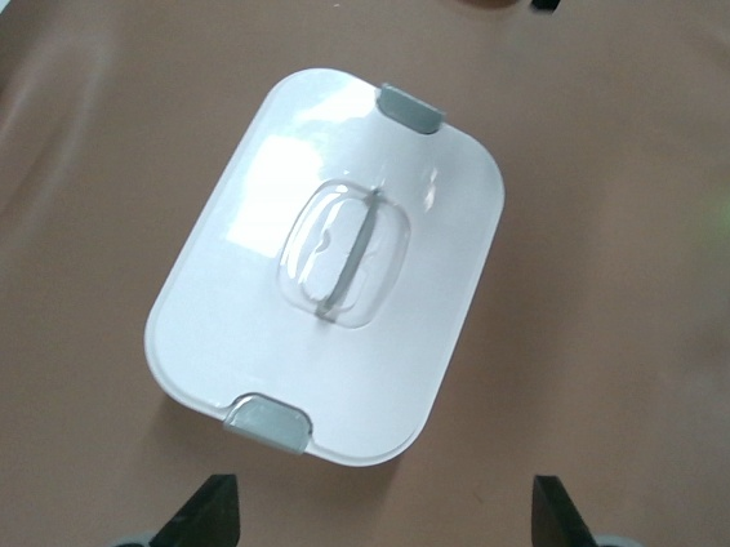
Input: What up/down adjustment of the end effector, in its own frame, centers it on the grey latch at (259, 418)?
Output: Go 37 millimeters down.
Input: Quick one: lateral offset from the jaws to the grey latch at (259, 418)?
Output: About 111 millimeters to the left, I think.
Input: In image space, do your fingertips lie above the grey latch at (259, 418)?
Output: No.
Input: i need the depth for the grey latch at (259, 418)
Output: It's 386 millimeters away.
